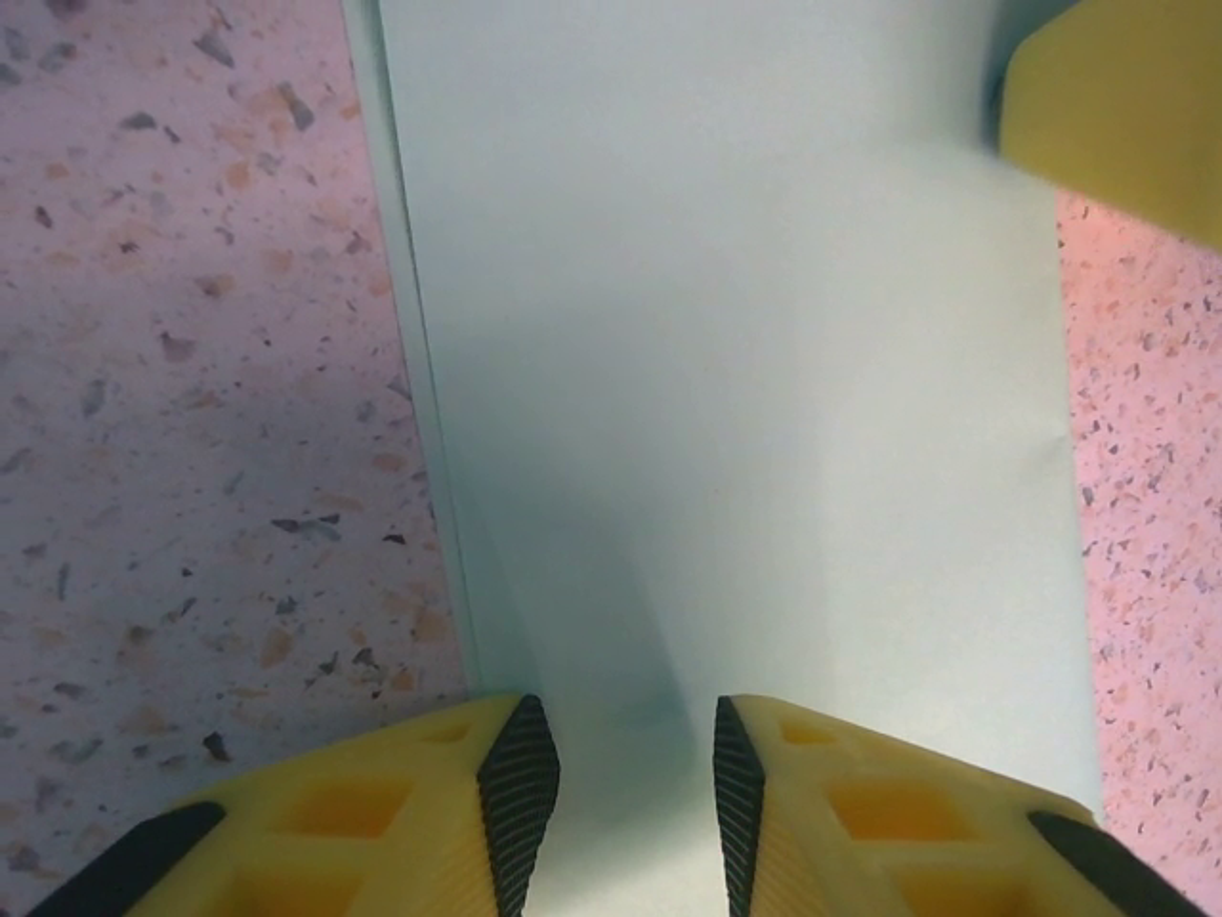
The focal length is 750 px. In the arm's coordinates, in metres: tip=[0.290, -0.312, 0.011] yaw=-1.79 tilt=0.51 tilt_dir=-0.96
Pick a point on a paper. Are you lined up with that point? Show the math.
Paper: at (736, 314)
Going straight down, the gripper lands at: (612, 720)
Error right in the picture ≈ 0.016 m
Error up in the picture ≈ 0.053 m
Picture right, in the arm's axes = (cos(yaw), sin(yaw)) = (cos(-1.79), sin(-1.79)) = (-0.217, -0.976)
Picture up, in the arm's axes = (-sin(yaw), cos(yaw)) = (0.976, -0.217)
Move = error right · picture right + error up · picture up = 0.016 · (-0.217, -0.976) + 0.053 · (0.976, -0.217) = (0.048, -0.027) m
Target = tip + move = (0.290, -0.312) + (0.048, -0.027) = (0.338, -0.339) m
Distance to move = √(0.048² + (-0.027)²) = 0.055 m
Lined up (within 0.02 m)? 0.055 ≥ 0.02, so no
